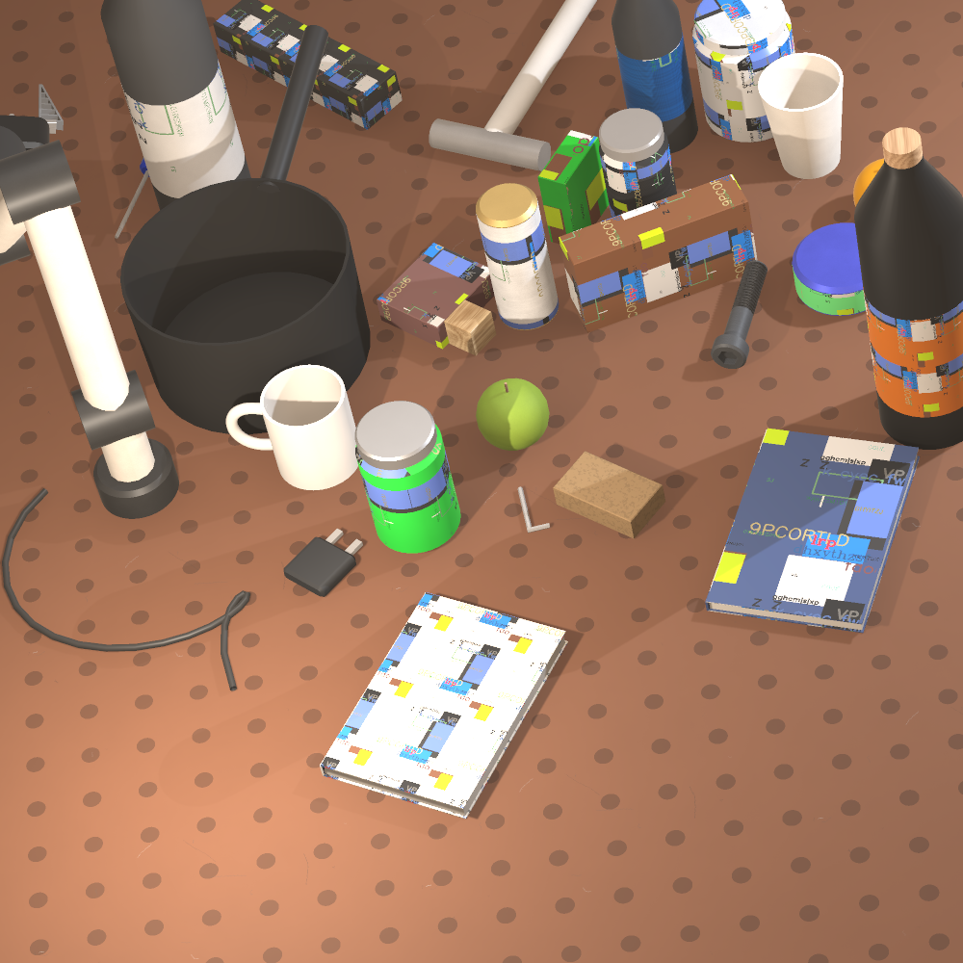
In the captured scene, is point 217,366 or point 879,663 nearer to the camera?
point 879,663

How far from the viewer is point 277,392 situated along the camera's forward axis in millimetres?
3407

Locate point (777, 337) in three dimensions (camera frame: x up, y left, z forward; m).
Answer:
(0.123, -0.253, 3.444)

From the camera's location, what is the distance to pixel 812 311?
3.457 m

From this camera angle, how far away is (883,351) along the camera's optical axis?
3.265 m

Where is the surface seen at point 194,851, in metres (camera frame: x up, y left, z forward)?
(-0.291, 0.226, 3.176)

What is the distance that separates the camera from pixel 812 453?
131.26 inches

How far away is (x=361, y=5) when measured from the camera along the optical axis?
3.816 meters

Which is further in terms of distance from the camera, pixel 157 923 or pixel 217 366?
pixel 217 366

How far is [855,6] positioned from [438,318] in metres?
0.529

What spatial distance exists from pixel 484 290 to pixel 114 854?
2.089 feet

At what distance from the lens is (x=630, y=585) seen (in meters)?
3.286

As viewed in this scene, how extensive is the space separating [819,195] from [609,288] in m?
0.227

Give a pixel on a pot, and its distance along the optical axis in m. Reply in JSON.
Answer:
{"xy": [247, 280], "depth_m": 3.587}

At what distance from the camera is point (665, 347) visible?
345.7 centimetres

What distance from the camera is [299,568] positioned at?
10.952 ft

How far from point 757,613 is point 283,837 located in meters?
0.421
